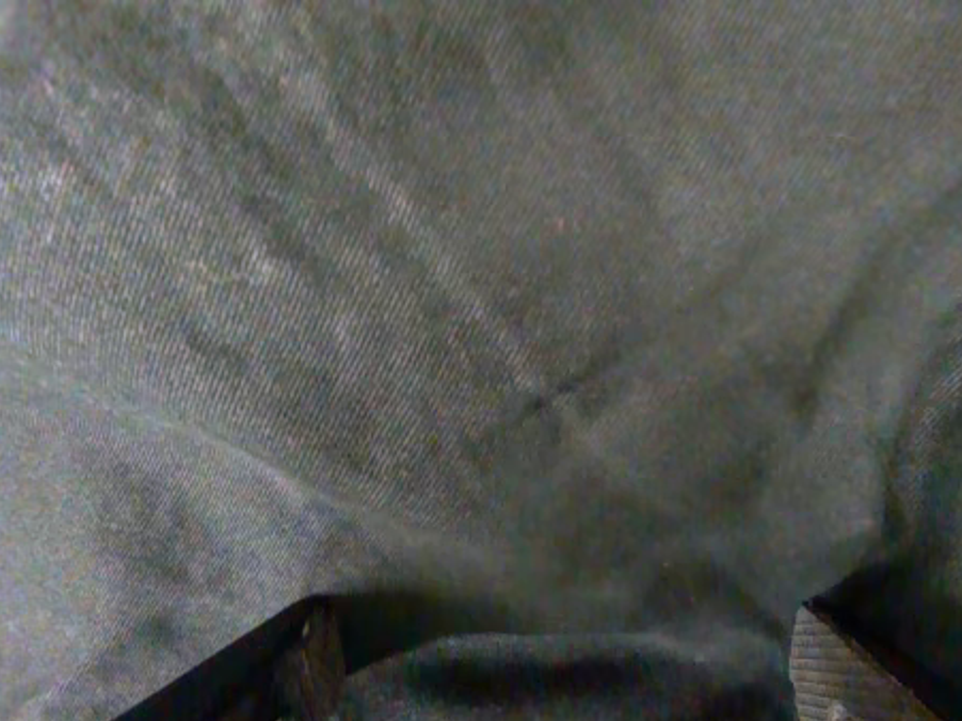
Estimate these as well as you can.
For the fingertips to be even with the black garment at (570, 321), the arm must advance 9 millimeters.
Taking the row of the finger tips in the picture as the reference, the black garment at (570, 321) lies above it.
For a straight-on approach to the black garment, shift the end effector 1 millimeter to the right and 42 millimeters up.
